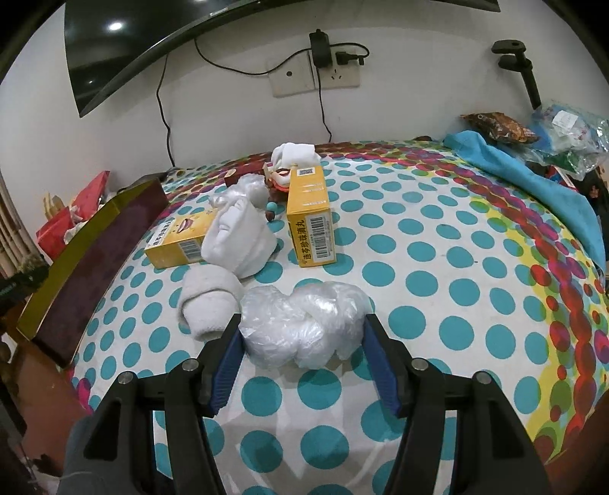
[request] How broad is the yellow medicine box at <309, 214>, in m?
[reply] Roughly 0.029 meters
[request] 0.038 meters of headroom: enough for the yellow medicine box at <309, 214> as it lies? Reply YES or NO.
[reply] NO
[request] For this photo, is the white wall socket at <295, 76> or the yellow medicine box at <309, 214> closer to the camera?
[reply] The yellow medicine box
